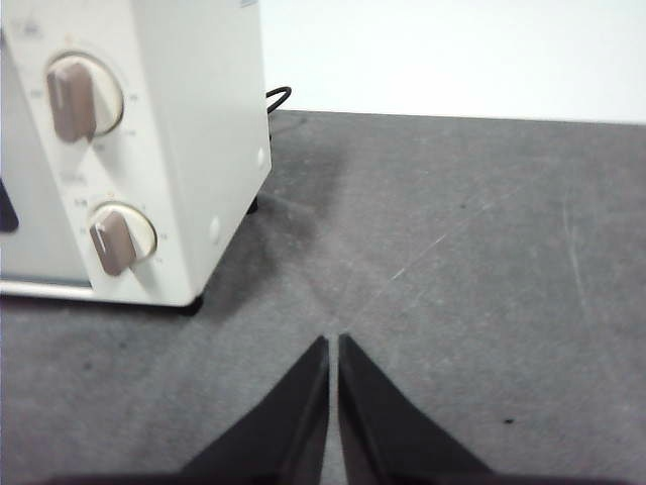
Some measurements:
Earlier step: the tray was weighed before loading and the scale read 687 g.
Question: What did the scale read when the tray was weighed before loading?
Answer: The scale read 687 g.

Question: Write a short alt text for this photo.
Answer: A white toaster oven with two knobs stands at the left of a mostly empty grey surface, with dark gripper tips at the bottom.

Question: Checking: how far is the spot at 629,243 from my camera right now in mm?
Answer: 390

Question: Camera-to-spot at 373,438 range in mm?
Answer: 74

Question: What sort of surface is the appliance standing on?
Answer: A scuffed, dark grey flat surface

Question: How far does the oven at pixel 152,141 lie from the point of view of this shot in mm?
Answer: 223

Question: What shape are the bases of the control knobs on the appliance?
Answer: The bases of the knobs are round.

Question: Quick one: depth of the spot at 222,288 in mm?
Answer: 337

